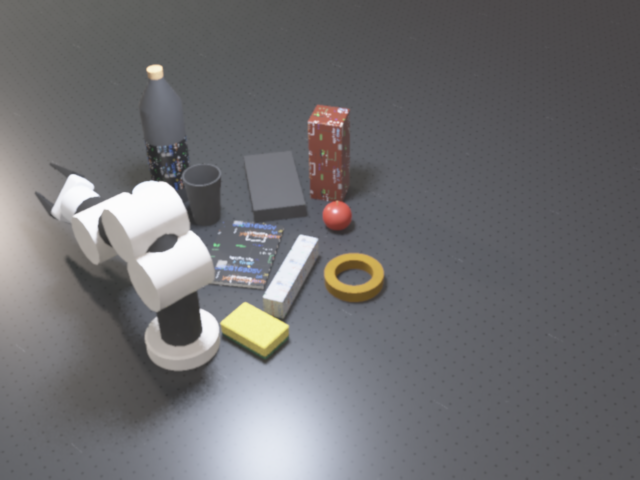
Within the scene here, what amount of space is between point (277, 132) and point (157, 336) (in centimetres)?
74.7

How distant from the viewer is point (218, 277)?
1.70m

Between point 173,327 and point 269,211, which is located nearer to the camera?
point 173,327

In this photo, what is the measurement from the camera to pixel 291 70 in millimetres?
2362

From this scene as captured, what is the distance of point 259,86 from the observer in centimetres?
229.8

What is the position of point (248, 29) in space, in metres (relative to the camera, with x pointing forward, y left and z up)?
(2.561, 0.211, 0.622)

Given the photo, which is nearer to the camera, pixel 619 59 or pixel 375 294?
pixel 375 294

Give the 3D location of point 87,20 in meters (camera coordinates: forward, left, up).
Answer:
(2.630, 0.706, 0.667)

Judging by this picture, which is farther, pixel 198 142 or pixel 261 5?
pixel 261 5

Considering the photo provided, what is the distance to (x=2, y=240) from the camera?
181.8cm

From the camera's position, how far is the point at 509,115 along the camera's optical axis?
2.16m

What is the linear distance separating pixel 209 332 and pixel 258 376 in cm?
12.2

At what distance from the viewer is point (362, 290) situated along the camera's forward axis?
1641mm

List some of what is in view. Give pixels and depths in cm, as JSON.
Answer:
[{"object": "bottle", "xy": [164, 132], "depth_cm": 178.0}, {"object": "sponge", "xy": [255, 330], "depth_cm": 155.6}]

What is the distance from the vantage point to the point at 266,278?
1.69 metres

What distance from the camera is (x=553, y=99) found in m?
2.22

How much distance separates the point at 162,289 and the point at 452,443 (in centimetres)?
52.9

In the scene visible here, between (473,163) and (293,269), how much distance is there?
579 mm
